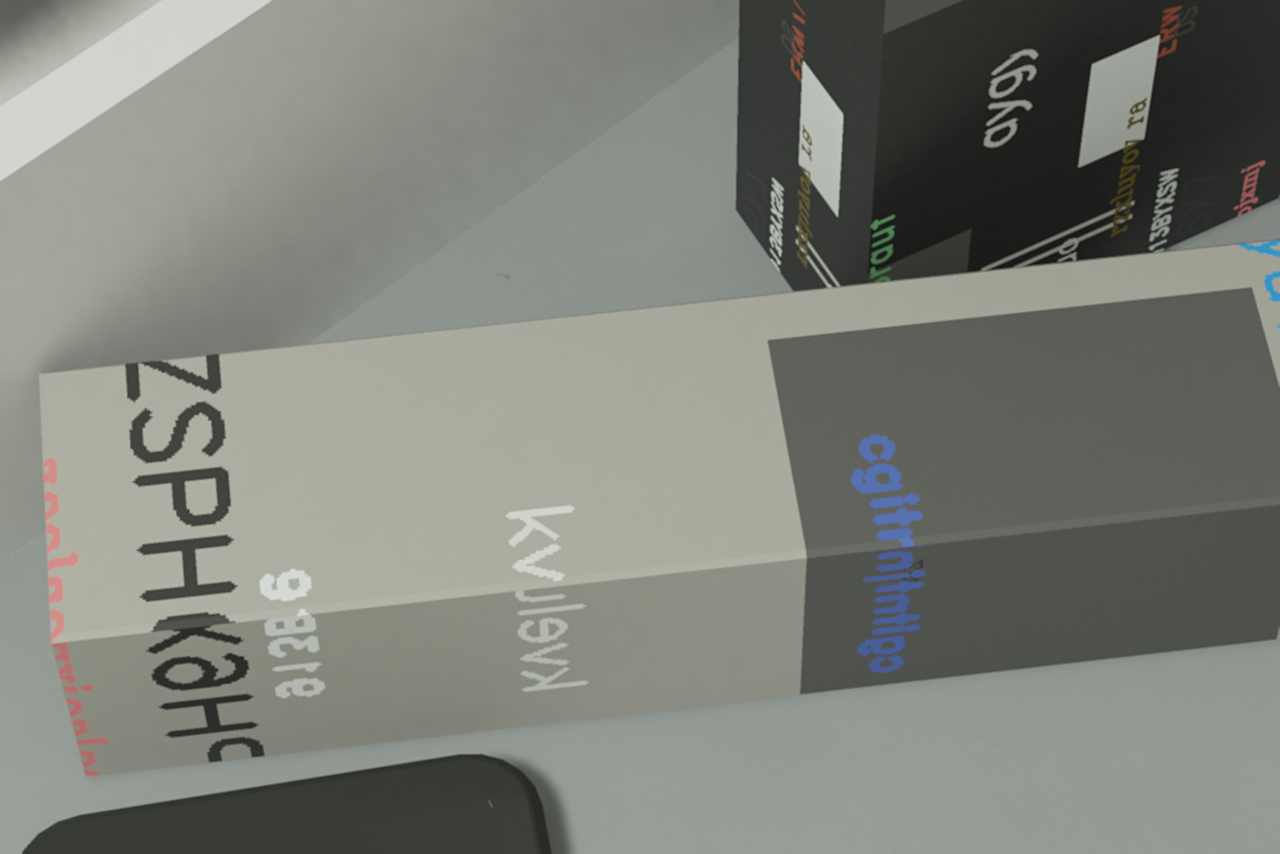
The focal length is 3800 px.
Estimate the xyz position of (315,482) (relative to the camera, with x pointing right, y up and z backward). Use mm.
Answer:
(-43, -7, -505)

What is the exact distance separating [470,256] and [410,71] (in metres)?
0.04

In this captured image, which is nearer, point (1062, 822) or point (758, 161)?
point (1062, 822)

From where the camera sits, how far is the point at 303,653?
501 mm

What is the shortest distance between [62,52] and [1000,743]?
186 mm

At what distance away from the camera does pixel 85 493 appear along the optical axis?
504mm

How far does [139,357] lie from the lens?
1.749 feet

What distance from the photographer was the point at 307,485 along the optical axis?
19.86 inches

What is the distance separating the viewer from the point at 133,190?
507 mm

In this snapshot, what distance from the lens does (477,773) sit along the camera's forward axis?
20.12 inches

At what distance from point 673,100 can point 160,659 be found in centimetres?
14.0

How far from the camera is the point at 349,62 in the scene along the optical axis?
524 mm

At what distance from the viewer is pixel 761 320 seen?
519 mm

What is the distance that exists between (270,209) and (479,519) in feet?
0.20

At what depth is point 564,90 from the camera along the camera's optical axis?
569 millimetres

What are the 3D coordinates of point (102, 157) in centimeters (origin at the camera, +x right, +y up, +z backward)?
(-7.0, 3.5, -49.7)

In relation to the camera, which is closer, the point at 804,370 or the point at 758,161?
the point at 804,370

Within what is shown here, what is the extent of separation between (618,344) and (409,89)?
5.2cm

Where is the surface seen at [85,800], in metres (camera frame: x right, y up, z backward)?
(-0.076, -0.051, -0.519)

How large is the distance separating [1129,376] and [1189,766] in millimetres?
54
